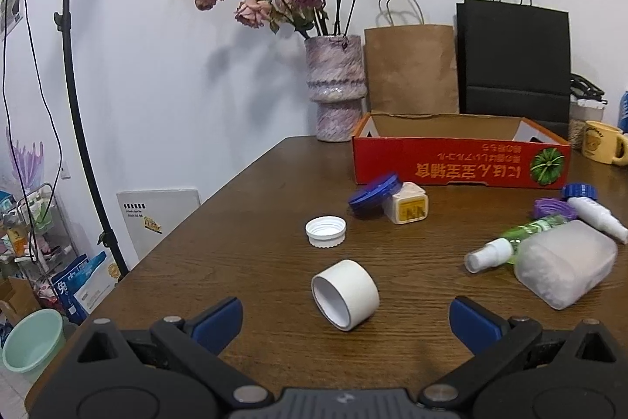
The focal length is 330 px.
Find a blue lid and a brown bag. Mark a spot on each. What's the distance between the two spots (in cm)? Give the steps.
Blue lid: pixel (381, 188), depth ≈ 34.6 cm
Brown bag: pixel (410, 62), depth ≈ 65.5 cm
Gap across the image ≈ 33.1 cm
Depth gap = 65.5 - 34.6 = 30.9 cm
Total distance = √(gap across the image² + depth gap²) = √(33.1² + 30.9²) = 45.3 cm
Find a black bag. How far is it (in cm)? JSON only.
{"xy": [514, 66], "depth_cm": 57.1}
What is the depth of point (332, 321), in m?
0.23
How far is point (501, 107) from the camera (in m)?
0.61
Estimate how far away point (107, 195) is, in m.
1.06
